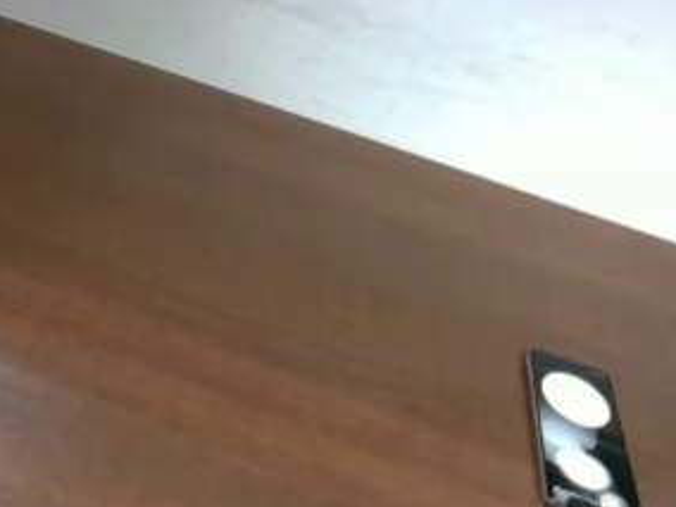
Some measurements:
Q: Estimate the extra distance from the camera to point <396, 32> compared with point <412, 296>. No need to be exact. Answer in a sentence.
A: In this image, point <396, 32> is behind point <412, 296> by roughly 141 mm.
Q: What's the depth to point <67, 372>? No need to be exact. Answer in a sentence.
A: The depth of point <67, 372> is 512 mm.
Q: What's the camera depth reading for point <505, 5>? No need to be exact. Answer in a sentence.
A: Point <505, 5> is at a depth of 836 mm.
Q: Which is closer to the camera if you compare point <467, 284> and point <424, 120>? Answer in a sentence.
A: Looking at point <467, 284> and point <424, 120>, what sits nearer the lens is point <467, 284>.
Q: Checking: how far is point <662, 332> from my camera right now? No need to be exact. Answer in a sentence.
A: The estimated depth of point <662, 332> from the camera is 811 mm.
